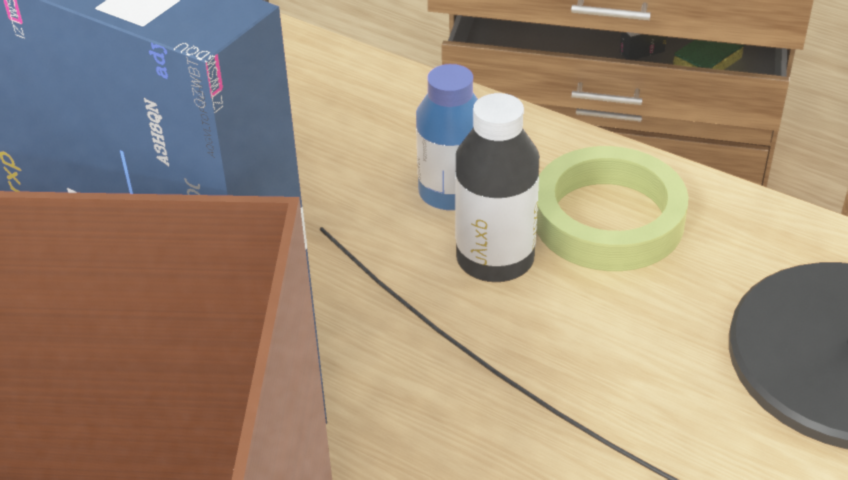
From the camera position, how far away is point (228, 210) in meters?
0.56

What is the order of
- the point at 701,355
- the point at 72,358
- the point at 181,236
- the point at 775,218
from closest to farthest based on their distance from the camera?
the point at 181,236 → the point at 72,358 → the point at 701,355 → the point at 775,218

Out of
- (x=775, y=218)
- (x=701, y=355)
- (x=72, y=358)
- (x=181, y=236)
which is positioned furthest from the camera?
(x=775, y=218)

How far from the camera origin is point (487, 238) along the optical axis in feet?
2.62

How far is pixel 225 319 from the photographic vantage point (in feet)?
1.98

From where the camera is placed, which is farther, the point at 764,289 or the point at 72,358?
the point at 764,289

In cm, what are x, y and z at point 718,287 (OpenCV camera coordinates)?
(19.0, 3.1, 81.7)

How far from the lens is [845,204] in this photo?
4.883ft

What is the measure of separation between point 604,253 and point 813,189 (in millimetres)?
1590

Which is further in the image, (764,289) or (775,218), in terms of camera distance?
(775,218)

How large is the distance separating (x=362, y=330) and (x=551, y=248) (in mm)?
143

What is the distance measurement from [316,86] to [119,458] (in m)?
0.40

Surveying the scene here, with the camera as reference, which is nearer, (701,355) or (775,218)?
(701,355)

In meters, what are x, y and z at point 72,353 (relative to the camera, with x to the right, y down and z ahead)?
(-0.174, 0.056, 0.626)

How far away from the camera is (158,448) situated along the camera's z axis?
673 mm

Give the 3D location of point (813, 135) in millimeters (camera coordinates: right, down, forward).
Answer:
(743, -199, 2410)

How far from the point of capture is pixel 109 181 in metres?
0.61

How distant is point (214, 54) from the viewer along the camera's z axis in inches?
20.56

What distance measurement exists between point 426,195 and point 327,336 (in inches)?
5.54

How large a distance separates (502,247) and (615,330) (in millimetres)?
88

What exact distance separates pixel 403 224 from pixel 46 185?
0.28m

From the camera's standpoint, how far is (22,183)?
0.67 m

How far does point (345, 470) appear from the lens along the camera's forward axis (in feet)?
2.35
